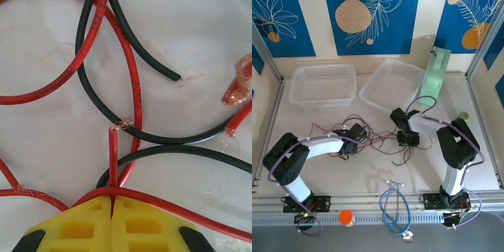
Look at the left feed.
Prompt: How far is the spot at pixel (130, 128) from the spot at pixel (160, 150), in inches? Return JSON.
Response: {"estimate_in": 0.6}

Prompt: What's the camera depth reading for the spot at pixel (80, 181), in inches? Return JSON.
Response: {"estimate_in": 3.8}

Prompt: The spot at pixel (101, 101) is how far from the camera, in inches? Return JSON.
Response: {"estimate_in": 3.6}

Prompt: Range to the spot at pixel (130, 128), in inches? Return JSON.
Response: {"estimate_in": 3.6}

